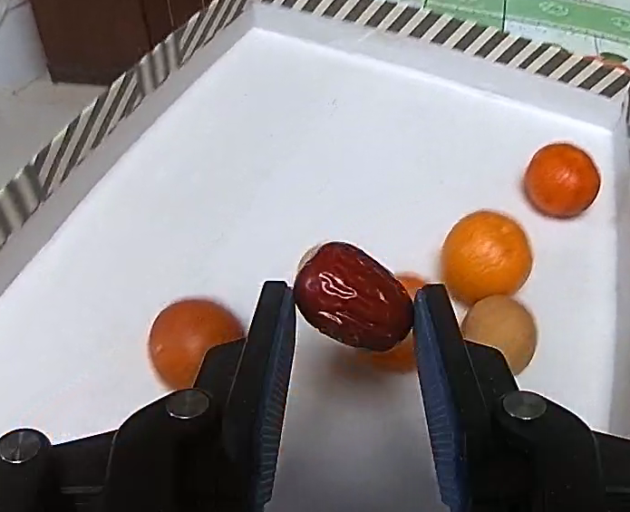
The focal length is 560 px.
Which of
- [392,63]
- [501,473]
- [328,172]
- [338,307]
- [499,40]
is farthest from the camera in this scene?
[392,63]

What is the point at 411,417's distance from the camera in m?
0.171

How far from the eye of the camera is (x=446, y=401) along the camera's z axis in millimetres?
86

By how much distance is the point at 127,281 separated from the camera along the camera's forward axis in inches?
7.84

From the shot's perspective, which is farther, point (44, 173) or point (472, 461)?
point (44, 173)

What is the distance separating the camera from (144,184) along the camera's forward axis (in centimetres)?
22.9

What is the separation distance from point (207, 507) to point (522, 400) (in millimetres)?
50

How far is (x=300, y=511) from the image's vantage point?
0.500 ft

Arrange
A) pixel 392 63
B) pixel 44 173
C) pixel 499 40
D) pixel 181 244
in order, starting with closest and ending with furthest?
pixel 44 173
pixel 181 244
pixel 499 40
pixel 392 63

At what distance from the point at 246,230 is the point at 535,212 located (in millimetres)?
123

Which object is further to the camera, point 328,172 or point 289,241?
point 328,172

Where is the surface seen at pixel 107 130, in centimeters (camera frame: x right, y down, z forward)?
(-8.8, -5.0, 21.9)

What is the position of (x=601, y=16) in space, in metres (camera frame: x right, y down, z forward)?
(0.219, -0.177, 0.357)

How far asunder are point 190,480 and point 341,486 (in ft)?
0.306

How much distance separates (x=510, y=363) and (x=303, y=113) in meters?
0.158

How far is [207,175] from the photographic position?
0.235 m

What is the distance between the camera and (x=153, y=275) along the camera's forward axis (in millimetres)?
202

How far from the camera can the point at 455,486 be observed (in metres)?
0.076

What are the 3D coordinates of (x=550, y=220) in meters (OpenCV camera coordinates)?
(0.101, -0.013, 0.226)

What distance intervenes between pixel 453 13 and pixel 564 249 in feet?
0.726

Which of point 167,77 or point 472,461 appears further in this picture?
point 167,77

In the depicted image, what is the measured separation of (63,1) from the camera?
4.496ft

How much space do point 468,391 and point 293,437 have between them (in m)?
0.093
